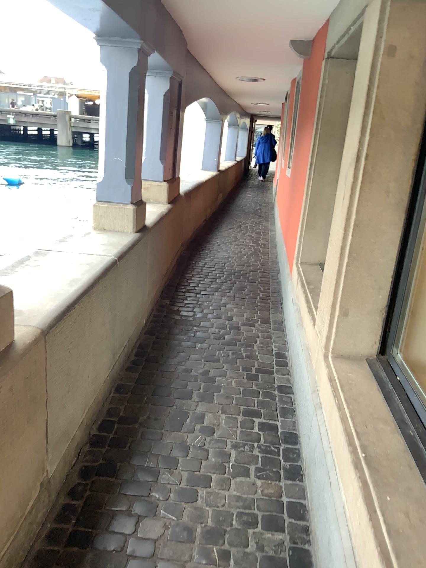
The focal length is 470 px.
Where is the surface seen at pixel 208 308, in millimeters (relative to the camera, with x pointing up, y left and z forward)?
(-245, 29, 3793)

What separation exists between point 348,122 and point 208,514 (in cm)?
157

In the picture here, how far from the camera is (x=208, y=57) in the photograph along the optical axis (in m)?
4.63

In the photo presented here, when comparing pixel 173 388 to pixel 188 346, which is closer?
pixel 173 388

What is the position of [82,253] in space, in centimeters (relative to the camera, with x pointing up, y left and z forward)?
(13, 67, 244)

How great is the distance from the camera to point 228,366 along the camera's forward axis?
289 centimetres

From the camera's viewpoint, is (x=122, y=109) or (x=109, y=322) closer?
(x=109, y=322)

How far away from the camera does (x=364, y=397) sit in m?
1.65

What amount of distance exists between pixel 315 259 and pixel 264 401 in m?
1.22

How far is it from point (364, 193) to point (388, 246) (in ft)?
0.74

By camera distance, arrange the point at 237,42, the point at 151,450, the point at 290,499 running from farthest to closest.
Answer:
the point at 237,42
the point at 151,450
the point at 290,499

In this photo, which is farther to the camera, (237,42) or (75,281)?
(237,42)

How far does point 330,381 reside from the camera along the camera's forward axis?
182cm

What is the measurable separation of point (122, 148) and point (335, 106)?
1.38 m

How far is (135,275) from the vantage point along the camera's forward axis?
2924 millimetres

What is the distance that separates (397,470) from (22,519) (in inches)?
46.4

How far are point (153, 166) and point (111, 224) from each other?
1.38 metres

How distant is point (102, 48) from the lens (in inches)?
108

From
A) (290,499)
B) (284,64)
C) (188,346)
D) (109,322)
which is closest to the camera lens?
(290,499)

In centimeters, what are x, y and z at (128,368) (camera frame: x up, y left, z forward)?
(-54, 49, 281)

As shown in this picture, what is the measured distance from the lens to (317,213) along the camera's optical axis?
3.34 meters

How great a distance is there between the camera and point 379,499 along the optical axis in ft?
3.94

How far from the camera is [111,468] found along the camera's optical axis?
1.96m
